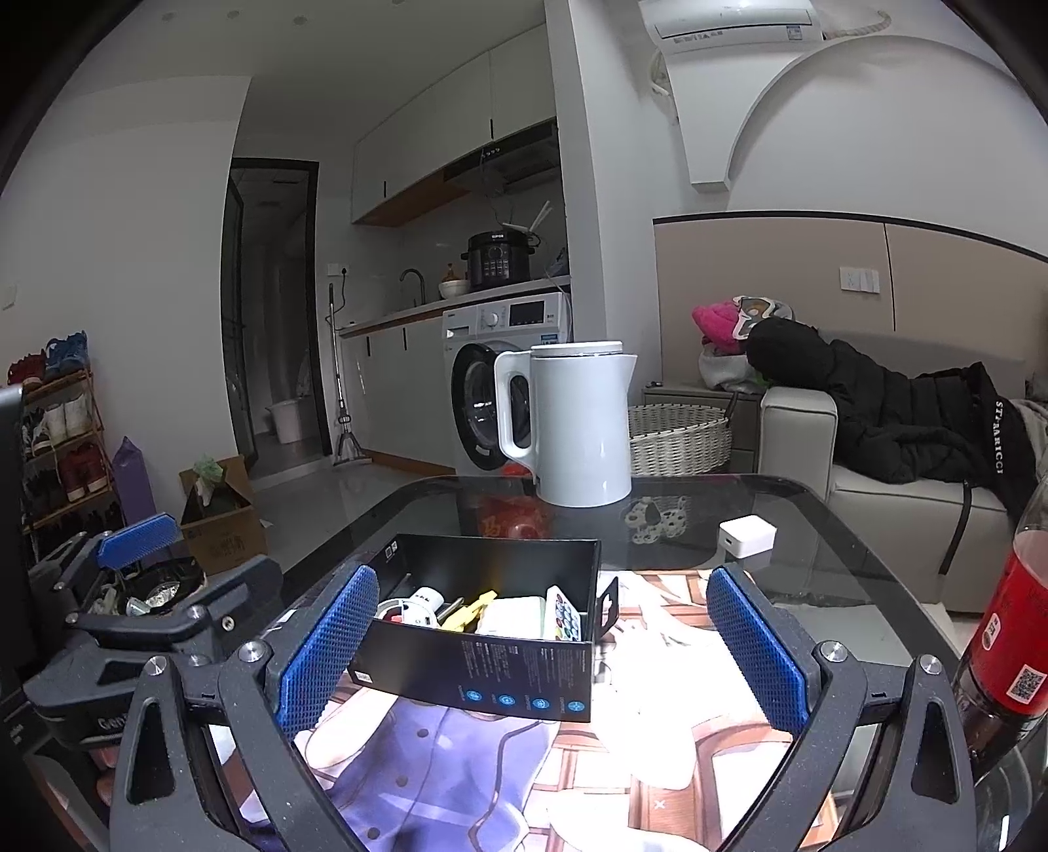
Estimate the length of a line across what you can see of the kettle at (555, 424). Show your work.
True span ≈ 19.2 cm
Opposite edges: (497, 424), (627, 424)
Span in the image = 627 − 497 = 130 px
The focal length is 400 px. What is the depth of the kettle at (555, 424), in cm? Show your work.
Depth = focal length × true span ÷ span in the image = 400 × 19.2 ÷ 130 = 59.1 cm
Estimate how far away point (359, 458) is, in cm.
243.2
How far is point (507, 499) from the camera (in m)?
0.59
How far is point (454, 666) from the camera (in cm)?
21.2
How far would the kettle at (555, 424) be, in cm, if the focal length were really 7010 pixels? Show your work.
Depth = focal length × true span ÷ span in the image = 7010 × 19.2 ÷ 130 = 1035.3 cm
